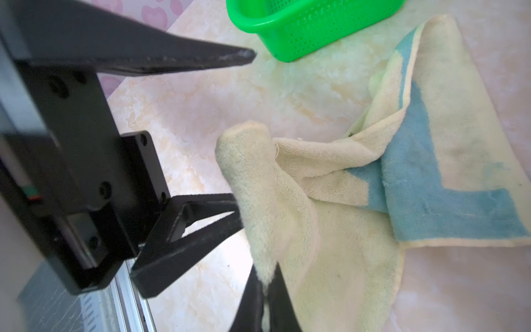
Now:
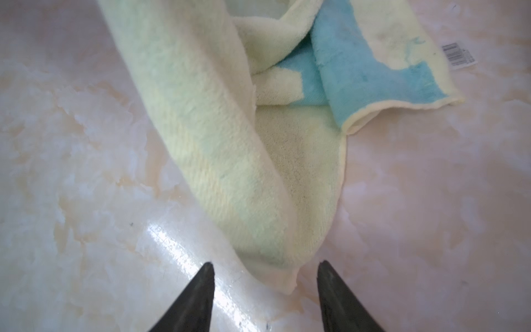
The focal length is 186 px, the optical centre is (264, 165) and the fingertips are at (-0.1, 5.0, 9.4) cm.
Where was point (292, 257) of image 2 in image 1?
out of view
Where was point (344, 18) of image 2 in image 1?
[417, 134]
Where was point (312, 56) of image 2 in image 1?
[380, 171]
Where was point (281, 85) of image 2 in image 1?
[349, 189]
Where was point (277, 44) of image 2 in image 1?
[352, 161]
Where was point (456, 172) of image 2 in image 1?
out of view
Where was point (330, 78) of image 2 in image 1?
[393, 200]
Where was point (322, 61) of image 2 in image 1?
[387, 183]
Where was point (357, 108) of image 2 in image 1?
[414, 238]
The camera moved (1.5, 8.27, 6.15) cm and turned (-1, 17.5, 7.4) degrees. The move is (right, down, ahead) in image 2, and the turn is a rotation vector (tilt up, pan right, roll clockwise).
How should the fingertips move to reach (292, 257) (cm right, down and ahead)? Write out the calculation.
In image 1: out of view, so can't triangulate
Depth ≈ 10.7 cm
Right of the camera ≈ 1.7 cm
Down from the camera ≈ 4.9 cm
From the fingertips = (right, down, depth) - fingertips = (1.7, 4.9, 10.7) - (-0.1, 5.0, 9.4) = (1.8, -0.1, 1.3) cm
Between the fingers? maybe
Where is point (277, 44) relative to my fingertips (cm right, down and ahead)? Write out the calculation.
In image 1: (352, 161)
Lens distortion: small
Corrected for the turn = (352, 161) rotated by (1, -17.5, -7.4) degrees = (288, 151)
Disparity in y = 151 - 44 = 107 px
Pixels from centre = 151 - 165 = -14 px
Depth = (focal length · move down - pixels from centre · move ahead) / disparity = (186 · 8.27 - (-14) · 6.15) / 107 = (1538.22 - (-86.1)) / 107 = 1624.32 / 107 = 15.2 cm
Right of the camera ≈ 1.1 cm
Down from the camera ≈ -9.3 cm
From the fingertips = (right, down, depth) - fingertips = (1.1, -9.3, 15.2) - (-0.1, 5.0, 9.4) = (1.2, -14.3, 5.8) cm
Between the fingers? no
